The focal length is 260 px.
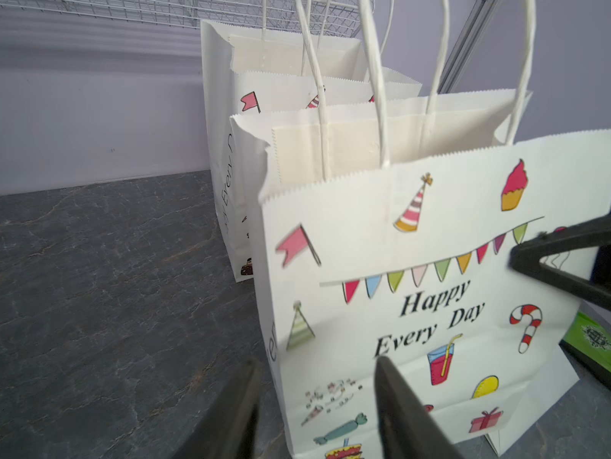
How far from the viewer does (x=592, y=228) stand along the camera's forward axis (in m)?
0.138

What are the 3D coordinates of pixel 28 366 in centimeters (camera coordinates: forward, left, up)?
(28.1, 29.4, -13.5)

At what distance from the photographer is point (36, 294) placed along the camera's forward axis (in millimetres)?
327

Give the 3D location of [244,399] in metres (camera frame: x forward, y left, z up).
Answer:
(0.080, 0.019, -0.049)

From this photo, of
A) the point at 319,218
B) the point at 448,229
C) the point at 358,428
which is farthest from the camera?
the point at 358,428

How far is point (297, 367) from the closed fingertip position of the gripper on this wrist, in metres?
0.058

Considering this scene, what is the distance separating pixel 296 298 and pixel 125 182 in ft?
1.584

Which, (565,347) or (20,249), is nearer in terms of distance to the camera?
(20,249)

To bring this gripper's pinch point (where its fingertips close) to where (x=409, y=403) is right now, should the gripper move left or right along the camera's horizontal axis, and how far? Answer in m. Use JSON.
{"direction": "right", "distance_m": 0.026}

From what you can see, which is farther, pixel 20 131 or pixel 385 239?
pixel 20 131

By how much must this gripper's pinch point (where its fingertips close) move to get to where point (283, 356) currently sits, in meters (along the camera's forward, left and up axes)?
(0.046, 0.014, -0.016)

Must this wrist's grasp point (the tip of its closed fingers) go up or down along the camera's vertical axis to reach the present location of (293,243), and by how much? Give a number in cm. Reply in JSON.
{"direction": "up", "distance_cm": 4.4}

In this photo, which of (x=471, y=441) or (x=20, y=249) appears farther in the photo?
(x=20, y=249)

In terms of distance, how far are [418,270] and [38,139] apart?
0.567 metres

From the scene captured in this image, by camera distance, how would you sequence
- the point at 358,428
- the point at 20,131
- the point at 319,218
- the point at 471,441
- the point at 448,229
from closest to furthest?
1. the point at 319,218
2. the point at 448,229
3. the point at 358,428
4. the point at 471,441
5. the point at 20,131

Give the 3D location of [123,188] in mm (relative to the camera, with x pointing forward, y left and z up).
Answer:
(461, 322, 68)

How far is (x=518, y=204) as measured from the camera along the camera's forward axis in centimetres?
14.2

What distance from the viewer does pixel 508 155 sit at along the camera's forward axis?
128 millimetres

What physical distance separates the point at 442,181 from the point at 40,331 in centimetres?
43.1

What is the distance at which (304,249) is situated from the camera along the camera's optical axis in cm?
11.9

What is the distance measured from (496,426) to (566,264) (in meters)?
0.214

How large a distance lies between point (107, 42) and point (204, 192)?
239 mm

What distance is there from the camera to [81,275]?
13.83 inches

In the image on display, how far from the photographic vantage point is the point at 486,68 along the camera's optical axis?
23.76 inches

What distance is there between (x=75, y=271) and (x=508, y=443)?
0.592m

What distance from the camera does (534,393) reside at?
0.353 metres

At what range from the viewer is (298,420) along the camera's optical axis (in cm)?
17.1
